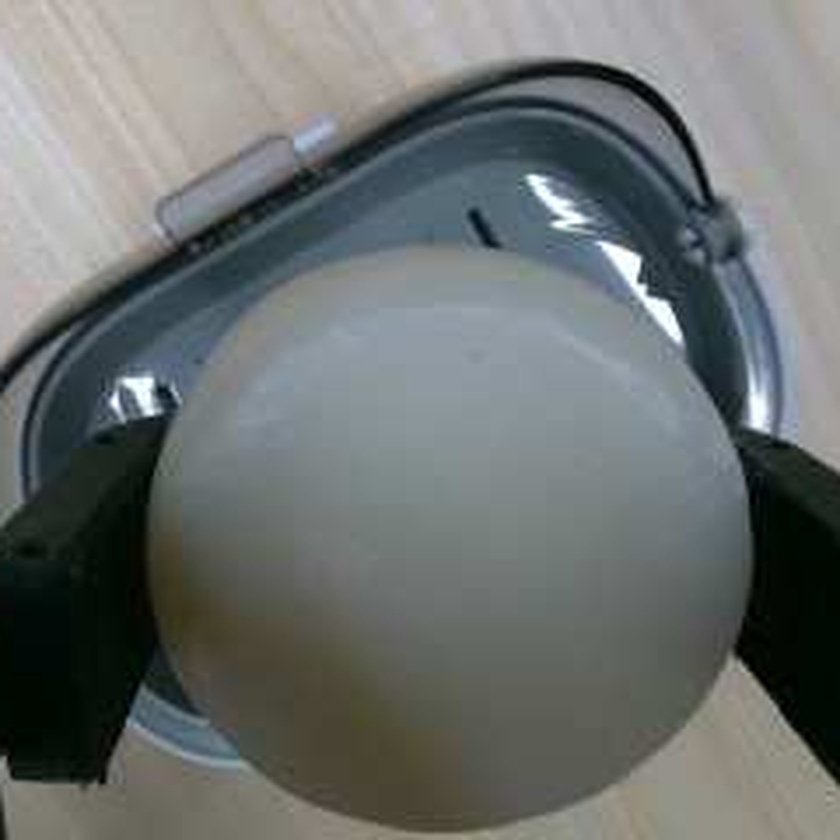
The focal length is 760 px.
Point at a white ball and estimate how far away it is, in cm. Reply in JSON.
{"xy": [449, 526], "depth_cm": 7.4}
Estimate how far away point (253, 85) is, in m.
0.154
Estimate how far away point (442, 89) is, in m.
0.154
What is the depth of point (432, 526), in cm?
7.4
